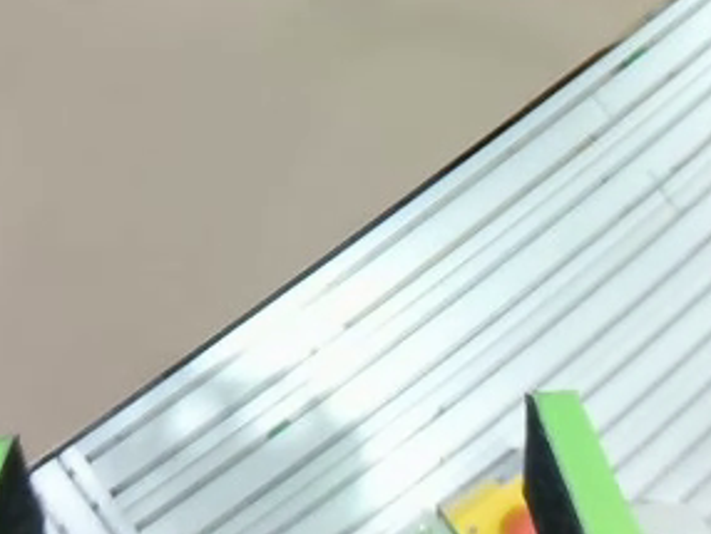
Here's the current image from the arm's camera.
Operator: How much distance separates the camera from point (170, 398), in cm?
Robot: About 63.2 centimeters.
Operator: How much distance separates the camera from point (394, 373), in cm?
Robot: About 65.2 centimeters.
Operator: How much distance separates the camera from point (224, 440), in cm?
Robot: About 63.4 centimeters.
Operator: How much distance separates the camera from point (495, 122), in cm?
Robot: About 52.8 centimeters.
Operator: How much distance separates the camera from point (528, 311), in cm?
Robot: About 66.7 centimeters.
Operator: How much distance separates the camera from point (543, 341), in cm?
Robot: About 66.7 centimeters.
